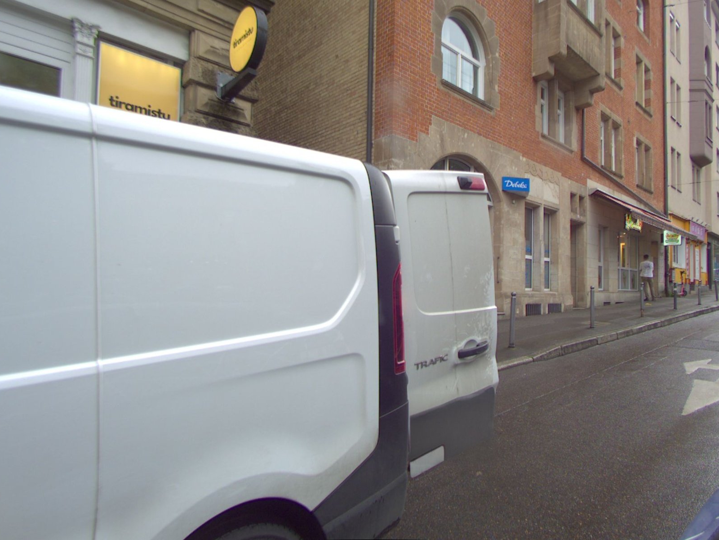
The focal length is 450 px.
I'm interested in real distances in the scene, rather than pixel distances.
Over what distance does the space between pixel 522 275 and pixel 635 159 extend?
1015 centimetres

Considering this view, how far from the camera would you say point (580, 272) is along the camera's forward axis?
14.7 meters

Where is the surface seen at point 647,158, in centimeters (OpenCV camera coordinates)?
(1265, -470, 1907)

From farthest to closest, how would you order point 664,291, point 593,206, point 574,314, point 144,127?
1. point 664,291
2. point 593,206
3. point 574,314
4. point 144,127

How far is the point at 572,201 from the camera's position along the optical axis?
14174 millimetres

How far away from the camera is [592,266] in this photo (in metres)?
14.7

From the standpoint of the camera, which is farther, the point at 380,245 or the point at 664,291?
the point at 664,291

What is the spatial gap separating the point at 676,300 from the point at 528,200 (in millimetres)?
10235

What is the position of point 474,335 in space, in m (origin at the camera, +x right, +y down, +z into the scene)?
(2.19, 1.19, 8.43)

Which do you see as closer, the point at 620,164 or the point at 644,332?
the point at 644,332

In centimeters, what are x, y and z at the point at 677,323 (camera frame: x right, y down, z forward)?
(876, 141, 1195)

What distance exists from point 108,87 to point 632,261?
20.6 metres

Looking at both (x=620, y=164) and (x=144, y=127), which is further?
(x=620, y=164)

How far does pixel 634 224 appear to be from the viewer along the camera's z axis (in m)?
17.2

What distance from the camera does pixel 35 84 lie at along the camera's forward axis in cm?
111

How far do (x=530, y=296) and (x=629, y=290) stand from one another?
7802mm

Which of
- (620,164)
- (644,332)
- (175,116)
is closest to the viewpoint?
(175,116)

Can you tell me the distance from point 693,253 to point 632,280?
865 centimetres

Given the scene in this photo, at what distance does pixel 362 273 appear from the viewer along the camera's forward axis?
1844 mm

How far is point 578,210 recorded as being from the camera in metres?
14.0

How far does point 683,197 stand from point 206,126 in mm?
27451

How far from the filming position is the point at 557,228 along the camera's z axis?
13.3m

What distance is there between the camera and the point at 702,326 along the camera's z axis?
37.5ft
